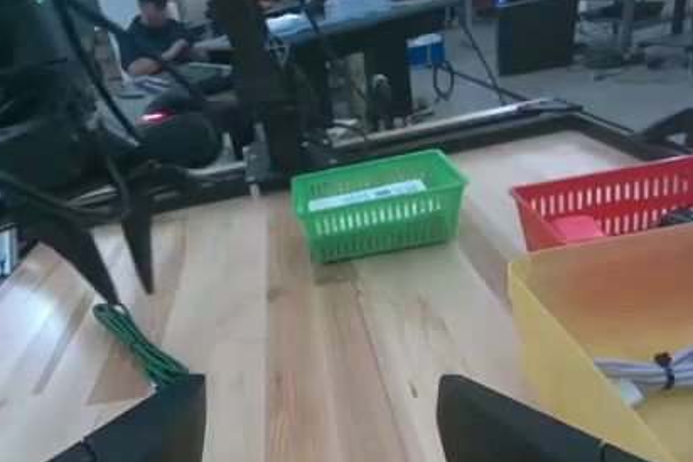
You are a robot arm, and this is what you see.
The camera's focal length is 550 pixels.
Input: Would the green bin near <376, 206> be narrow enough for fingers opened to 200mm? Reply YES or NO.
Output: YES
Input: Relative to the green bin near <376, 206>, is the translucent yellow bin near <638, 295> up or down in the image?
Output: down
Input: In the photo, is the translucent yellow bin near <638, 295> further right or further left than the green bin near <376, 206>?
Output: right
